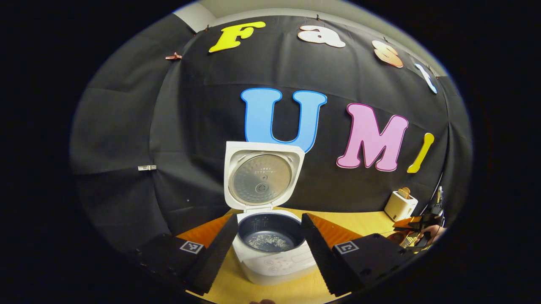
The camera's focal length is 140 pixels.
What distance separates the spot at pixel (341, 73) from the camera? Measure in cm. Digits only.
41.0

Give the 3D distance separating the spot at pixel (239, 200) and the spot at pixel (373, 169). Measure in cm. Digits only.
60.9

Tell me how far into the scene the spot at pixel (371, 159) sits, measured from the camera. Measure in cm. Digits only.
49.4

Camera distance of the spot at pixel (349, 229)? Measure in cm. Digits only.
49.6

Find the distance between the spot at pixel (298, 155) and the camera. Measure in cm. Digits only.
41.3

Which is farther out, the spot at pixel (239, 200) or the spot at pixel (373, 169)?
spot at pixel (373, 169)

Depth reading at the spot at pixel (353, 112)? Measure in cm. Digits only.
44.6

